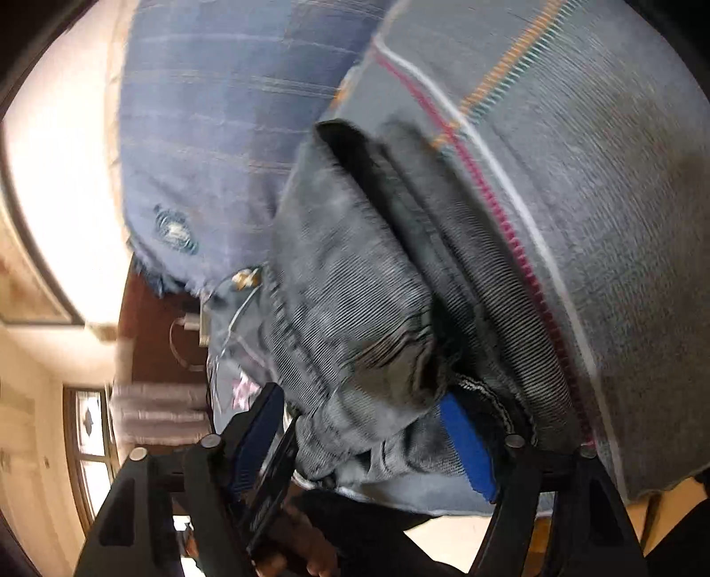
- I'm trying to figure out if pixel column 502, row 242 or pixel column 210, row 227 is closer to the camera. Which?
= pixel column 502, row 242
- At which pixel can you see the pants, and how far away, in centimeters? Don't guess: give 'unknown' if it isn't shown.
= column 351, row 293, 13.1 centimetres
